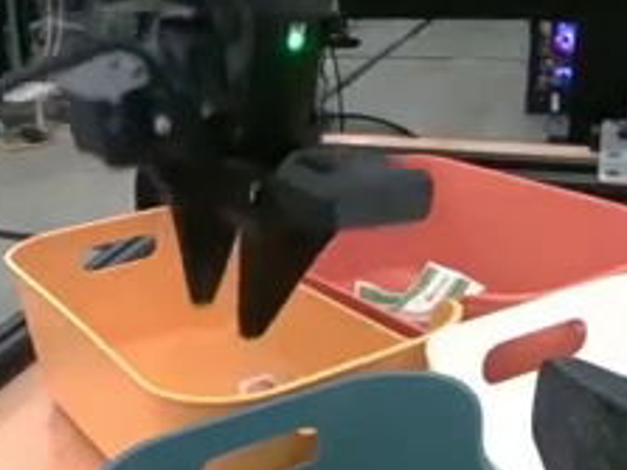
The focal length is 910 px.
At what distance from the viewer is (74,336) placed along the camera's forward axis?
1.293 ft

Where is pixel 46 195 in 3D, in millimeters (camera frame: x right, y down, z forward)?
(-825, -122, 2722)

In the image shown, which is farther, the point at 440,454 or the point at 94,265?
the point at 94,265

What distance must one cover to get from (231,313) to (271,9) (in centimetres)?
24.2

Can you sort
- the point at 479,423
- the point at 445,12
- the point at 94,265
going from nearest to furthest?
the point at 479,423 → the point at 94,265 → the point at 445,12

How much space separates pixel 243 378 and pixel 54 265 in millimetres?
120

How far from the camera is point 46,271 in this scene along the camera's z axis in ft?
1.570

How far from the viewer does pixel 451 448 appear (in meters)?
0.337

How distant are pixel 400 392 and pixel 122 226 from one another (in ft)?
0.723

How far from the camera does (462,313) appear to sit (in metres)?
0.419

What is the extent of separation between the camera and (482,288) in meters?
0.581

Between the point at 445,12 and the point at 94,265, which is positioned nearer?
the point at 94,265

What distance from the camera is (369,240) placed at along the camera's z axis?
618 millimetres

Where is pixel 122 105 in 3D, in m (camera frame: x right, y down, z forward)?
(-0.073, -0.049, 0.338)

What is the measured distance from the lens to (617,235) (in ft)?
1.670

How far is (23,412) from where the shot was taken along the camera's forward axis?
1.553ft

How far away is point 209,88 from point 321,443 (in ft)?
0.454

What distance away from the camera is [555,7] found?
3.285 feet

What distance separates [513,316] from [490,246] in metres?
0.200

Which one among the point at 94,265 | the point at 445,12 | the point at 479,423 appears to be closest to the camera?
the point at 479,423

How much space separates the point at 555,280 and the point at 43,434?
297 mm

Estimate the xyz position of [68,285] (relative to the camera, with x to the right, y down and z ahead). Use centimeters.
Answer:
(-13.6, 2.8, 49.0)

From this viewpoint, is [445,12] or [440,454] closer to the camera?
[440,454]
